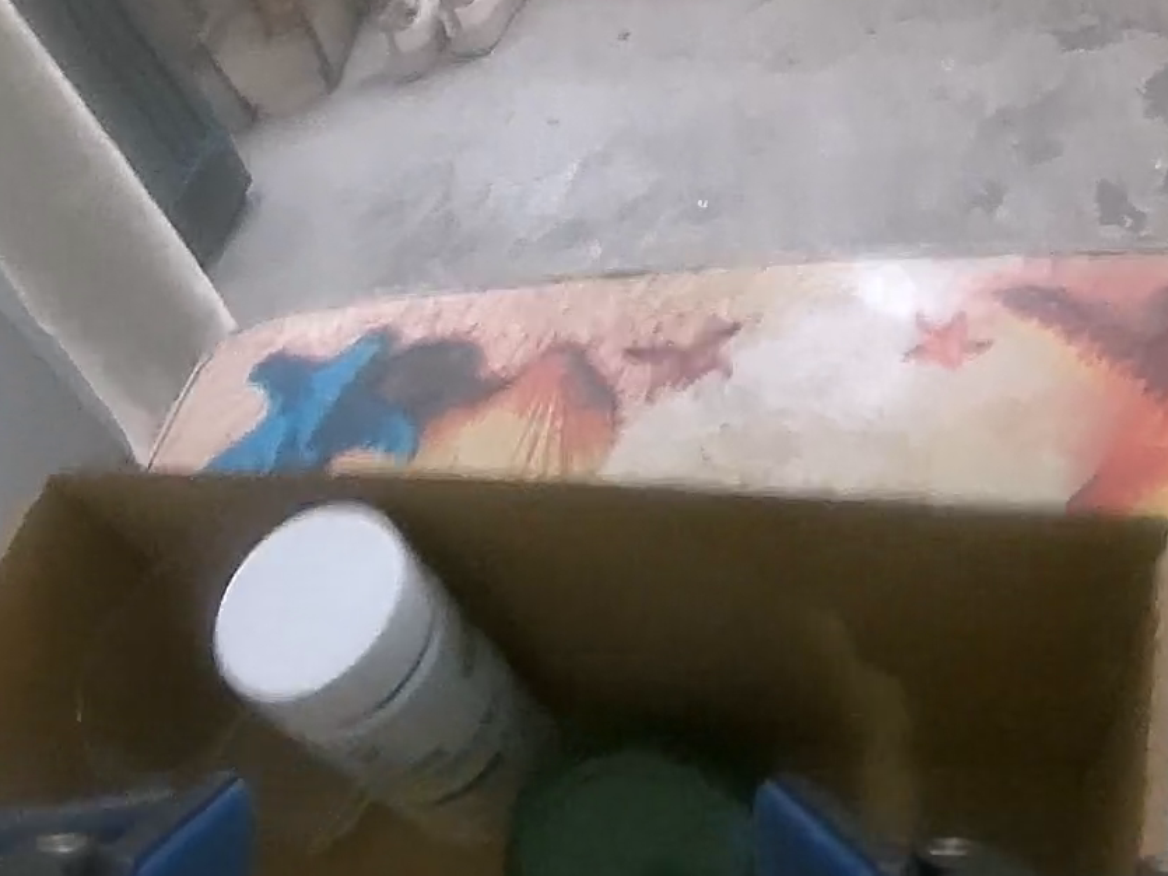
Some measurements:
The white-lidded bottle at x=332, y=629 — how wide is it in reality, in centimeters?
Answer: Close to 5 centimeters.
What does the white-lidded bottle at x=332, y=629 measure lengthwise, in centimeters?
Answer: Looks like 10 centimeters.
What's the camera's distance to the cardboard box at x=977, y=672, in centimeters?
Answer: Roughly 23 centimeters from the viewpoint.
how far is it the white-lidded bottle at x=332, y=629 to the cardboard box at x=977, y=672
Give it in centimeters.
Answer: approx 16 centimeters
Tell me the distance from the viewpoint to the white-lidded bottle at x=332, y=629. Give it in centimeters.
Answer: The camera is 25 centimeters from the white-lidded bottle at x=332, y=629.
